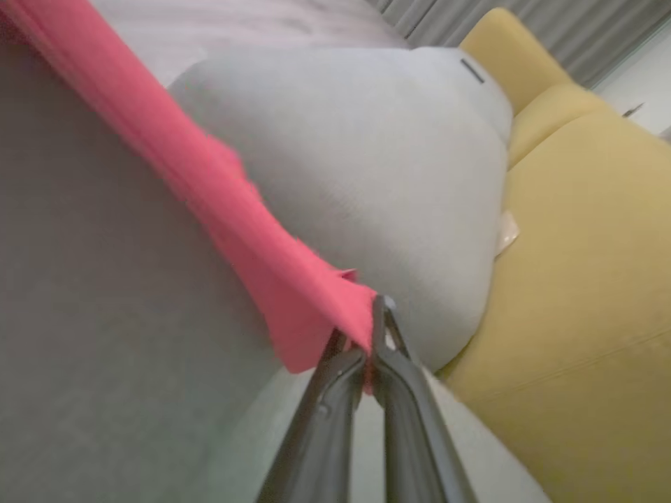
[request] i need the depth for the surface at x=227, y=342
Report lengths in cm. Digits only.
[reply] 21.0
[request] Who's closer to the camera, the surface at x=618, y=214 or the surface at x=458, y=429?
[reply] surface at x=458, y=429
[request] camera to the surface at x=646, y=168 distance pls
Report lengths in cm. Digits only.
[reply] 54.7
[request] Camera-to-surface at x=436, y=20 range (cm)? Digits only.
[reply] 301.7
